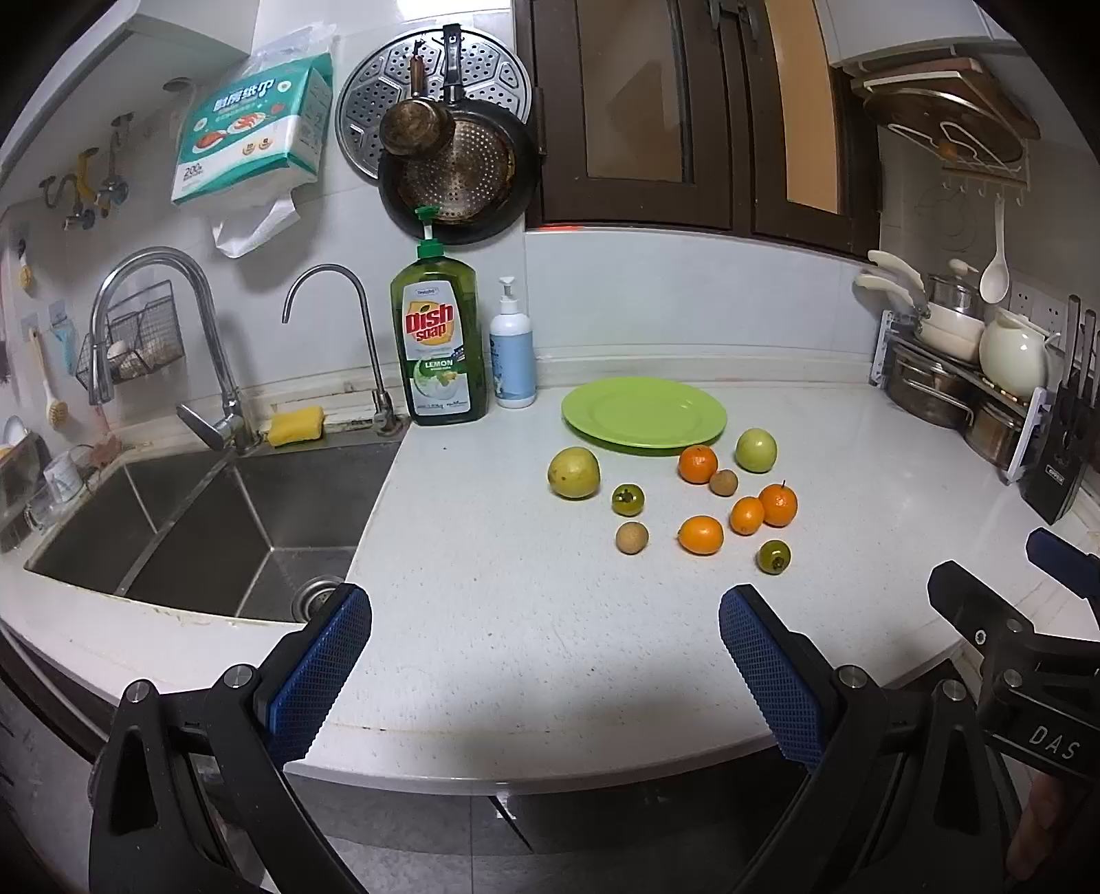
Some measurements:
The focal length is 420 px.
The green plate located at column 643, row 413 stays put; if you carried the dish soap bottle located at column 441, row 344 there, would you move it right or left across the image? right
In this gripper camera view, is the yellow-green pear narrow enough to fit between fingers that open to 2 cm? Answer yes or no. no
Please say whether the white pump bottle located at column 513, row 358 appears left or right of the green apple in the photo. left
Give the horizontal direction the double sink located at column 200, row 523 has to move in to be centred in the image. right
